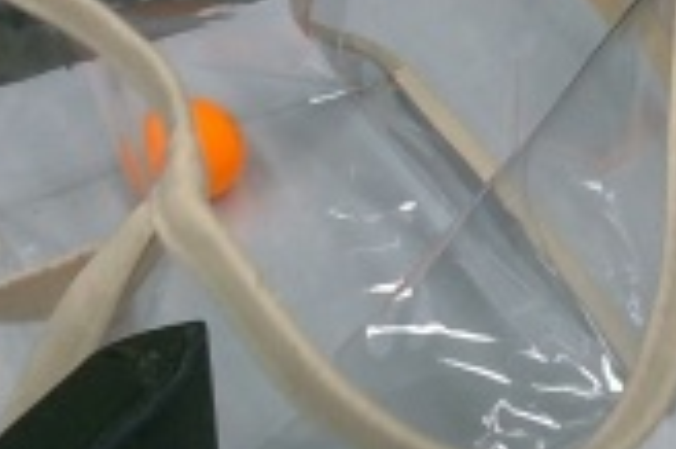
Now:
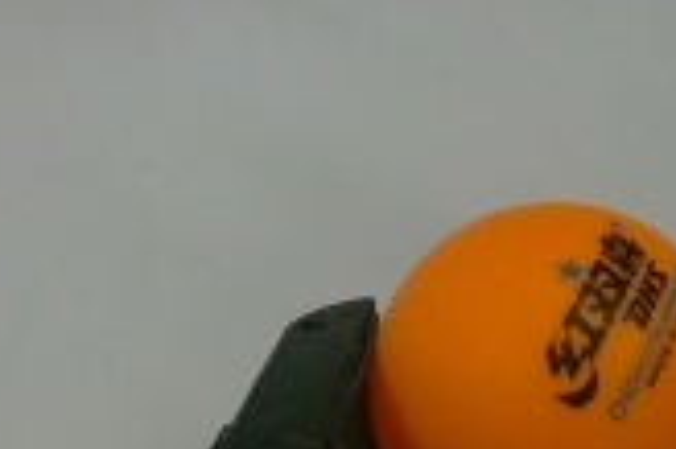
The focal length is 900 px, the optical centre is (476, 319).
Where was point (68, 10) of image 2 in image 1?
out of view
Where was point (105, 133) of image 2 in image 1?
out of view
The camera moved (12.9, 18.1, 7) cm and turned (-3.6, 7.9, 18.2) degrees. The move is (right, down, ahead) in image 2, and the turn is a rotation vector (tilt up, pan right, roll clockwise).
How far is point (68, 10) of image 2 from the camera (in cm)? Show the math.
In image 1: out of view, so can't triangulate
Estimated depth ≈ 21.7 cm
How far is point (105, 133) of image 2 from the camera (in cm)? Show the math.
In image 1: out of view, so can't triangulate
Estimated depth ≈ 19.8 cm
